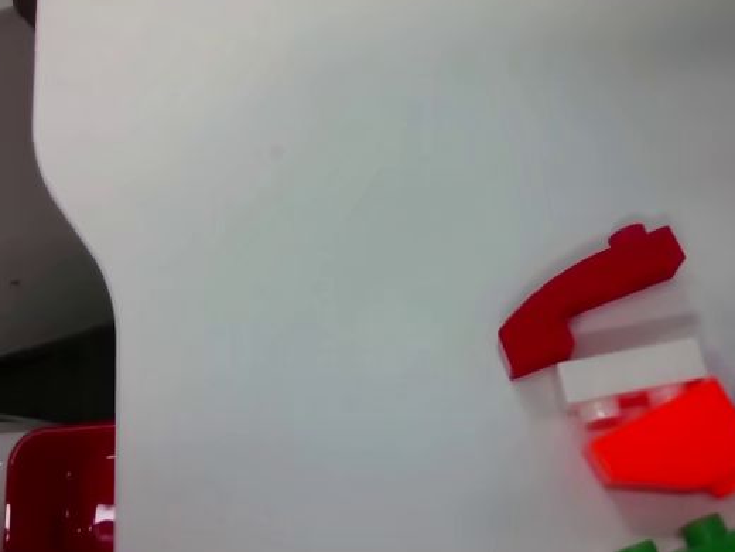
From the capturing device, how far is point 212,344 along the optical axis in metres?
0.22

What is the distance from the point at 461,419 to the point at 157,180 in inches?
4.14

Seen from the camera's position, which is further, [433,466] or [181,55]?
[181,55]

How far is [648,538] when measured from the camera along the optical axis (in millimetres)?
192

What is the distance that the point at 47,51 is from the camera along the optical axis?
0.26 meters

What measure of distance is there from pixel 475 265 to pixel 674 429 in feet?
0.20

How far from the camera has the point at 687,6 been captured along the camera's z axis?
0.23 meters

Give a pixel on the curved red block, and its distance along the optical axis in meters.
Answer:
(587, 302), 0.199 meters

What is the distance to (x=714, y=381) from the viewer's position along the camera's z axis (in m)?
0.19

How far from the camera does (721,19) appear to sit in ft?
0.75

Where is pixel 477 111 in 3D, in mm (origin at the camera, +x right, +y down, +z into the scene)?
(29, -44, 231)

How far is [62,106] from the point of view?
248 millimetres

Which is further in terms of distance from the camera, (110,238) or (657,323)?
(110,238)

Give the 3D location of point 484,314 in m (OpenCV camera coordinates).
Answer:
(0.029, 0.010, 0.213)

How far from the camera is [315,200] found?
229 millimetres

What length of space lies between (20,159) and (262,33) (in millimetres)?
469

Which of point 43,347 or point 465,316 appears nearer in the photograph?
point 465,316

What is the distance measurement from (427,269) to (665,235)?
0.190 ft
